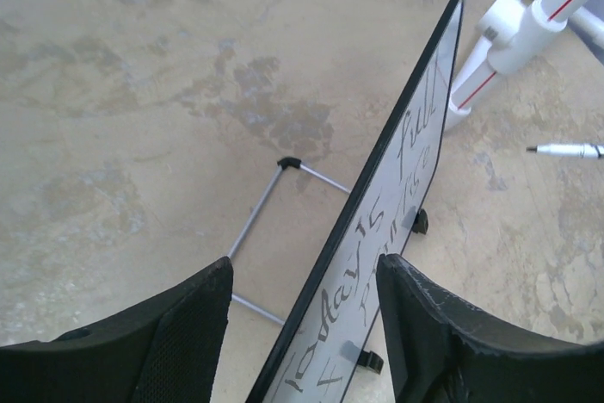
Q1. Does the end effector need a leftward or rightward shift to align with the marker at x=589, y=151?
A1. The answer is right.

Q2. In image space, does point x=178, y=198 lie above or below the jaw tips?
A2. In the 2D image, point x=178, y=198 is above the jaw tips.

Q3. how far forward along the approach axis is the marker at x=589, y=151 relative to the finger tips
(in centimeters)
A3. The marker at x=589, y=151: 11.3 cm.

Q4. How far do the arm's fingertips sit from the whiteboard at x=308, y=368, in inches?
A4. The whiteboard at x=308, y=368 is 2.6 in away.

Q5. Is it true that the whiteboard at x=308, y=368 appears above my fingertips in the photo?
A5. No.

